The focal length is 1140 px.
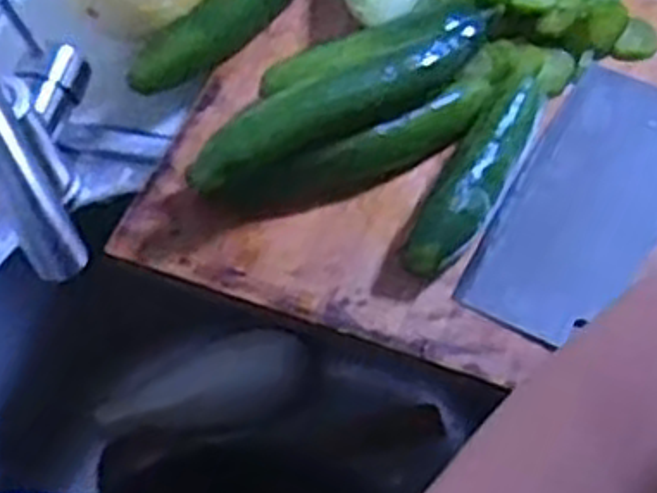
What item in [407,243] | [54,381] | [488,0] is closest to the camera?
[407,243]

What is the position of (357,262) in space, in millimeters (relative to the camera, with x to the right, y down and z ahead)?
(17, 9, 634)

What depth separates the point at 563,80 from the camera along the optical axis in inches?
27.09

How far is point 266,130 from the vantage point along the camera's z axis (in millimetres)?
615

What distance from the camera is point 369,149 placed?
2.125ft

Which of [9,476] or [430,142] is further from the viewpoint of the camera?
[9,476]

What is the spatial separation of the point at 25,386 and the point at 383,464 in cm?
25.1

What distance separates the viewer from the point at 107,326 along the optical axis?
801mm

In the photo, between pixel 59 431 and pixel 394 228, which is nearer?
pixel 394 228

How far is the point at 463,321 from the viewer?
1.998ft

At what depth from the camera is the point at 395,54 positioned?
25.02 inches

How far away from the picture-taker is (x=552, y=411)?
35.9cm

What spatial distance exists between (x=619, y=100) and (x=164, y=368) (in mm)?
364

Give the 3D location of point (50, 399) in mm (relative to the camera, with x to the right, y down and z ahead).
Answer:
(-189, 104, 803)

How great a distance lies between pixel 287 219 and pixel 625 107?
0.207m

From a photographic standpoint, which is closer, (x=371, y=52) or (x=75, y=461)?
(x=371, y=52)

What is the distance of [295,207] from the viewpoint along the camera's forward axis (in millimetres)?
661

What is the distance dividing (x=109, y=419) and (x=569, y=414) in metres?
0.514

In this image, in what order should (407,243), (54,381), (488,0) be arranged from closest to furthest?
(407,243) → (488,0) → (54,381)

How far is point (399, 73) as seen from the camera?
631 mm

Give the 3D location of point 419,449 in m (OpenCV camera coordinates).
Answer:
(0.065, 0.144, 0.812)

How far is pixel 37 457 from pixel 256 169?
31.0 cm

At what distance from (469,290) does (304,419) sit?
0.240 m
